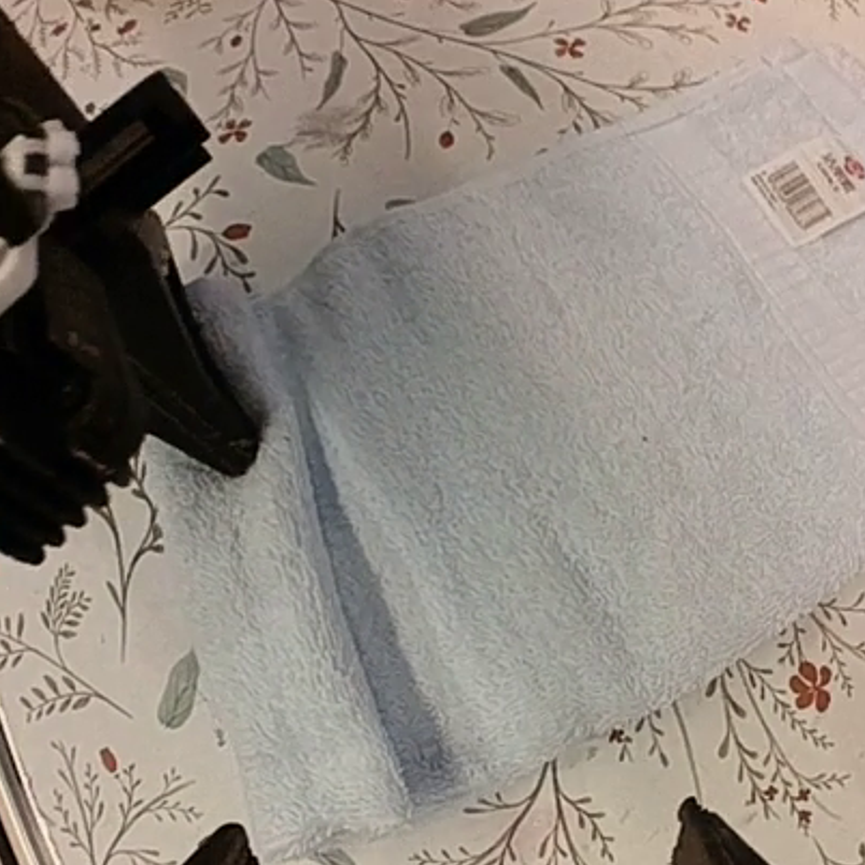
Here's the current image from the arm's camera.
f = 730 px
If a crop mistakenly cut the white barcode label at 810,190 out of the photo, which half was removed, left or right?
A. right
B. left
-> A. right
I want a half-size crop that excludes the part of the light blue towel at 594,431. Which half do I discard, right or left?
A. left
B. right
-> B. right
